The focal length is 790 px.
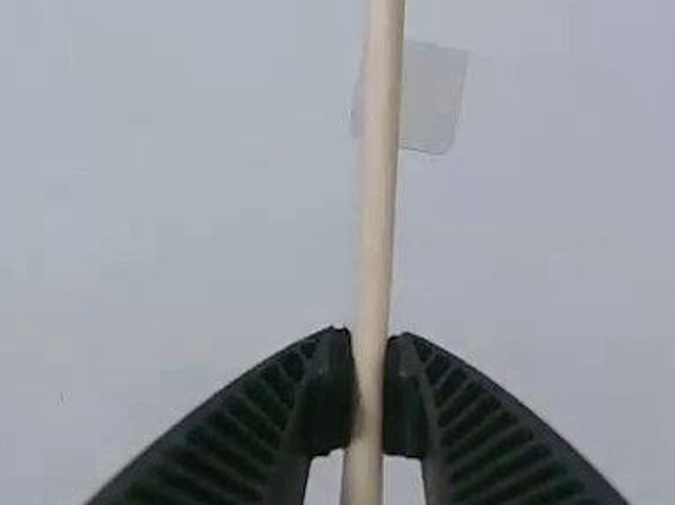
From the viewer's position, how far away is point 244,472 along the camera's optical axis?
0.321 feet

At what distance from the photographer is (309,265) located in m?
0.432

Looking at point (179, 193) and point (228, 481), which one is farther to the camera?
point (179, 193)

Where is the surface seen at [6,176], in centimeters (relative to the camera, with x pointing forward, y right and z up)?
(44.8, -17.7, 4.2)

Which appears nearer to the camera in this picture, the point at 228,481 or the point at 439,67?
the point at 228,481

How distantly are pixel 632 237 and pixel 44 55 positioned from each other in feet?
1.083

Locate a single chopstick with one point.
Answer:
[379, 127]

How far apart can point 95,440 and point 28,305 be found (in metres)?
0.081

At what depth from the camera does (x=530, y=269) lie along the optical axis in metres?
0.416

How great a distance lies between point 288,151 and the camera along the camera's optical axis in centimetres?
42.9

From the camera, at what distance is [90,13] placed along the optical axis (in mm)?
436

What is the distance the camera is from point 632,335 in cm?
41.2

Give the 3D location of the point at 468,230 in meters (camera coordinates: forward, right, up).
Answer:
(0.419, 0.070, 0.012)

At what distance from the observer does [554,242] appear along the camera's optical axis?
0.414 m

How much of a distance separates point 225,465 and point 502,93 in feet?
1.143

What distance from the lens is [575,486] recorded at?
91 mm

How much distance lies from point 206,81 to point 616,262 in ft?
0.790

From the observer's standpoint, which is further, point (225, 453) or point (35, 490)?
point (35, 490)
